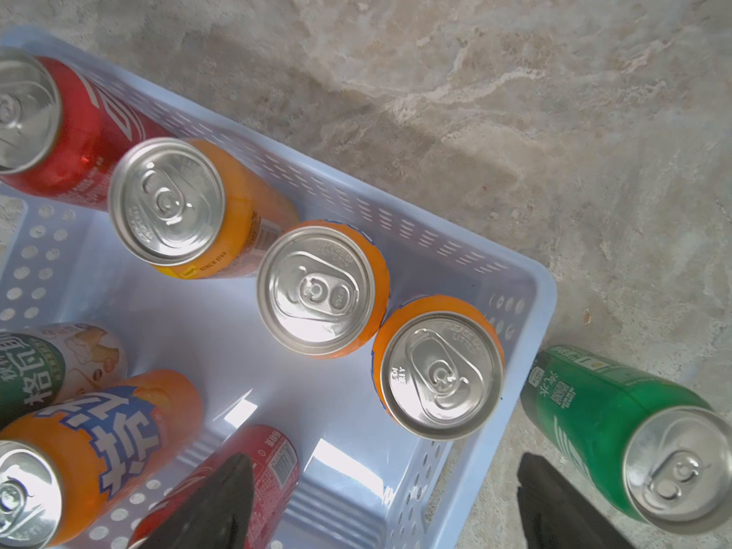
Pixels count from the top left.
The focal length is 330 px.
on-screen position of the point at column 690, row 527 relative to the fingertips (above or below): Below.
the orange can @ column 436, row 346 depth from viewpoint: 15 centimetres.
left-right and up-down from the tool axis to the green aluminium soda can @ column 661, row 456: 12 centimetres to the right / 5 centimetres down.
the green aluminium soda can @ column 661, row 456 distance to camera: 15 centimetres.
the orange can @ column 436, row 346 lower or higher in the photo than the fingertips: Higher.
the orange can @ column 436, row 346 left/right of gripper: Right.
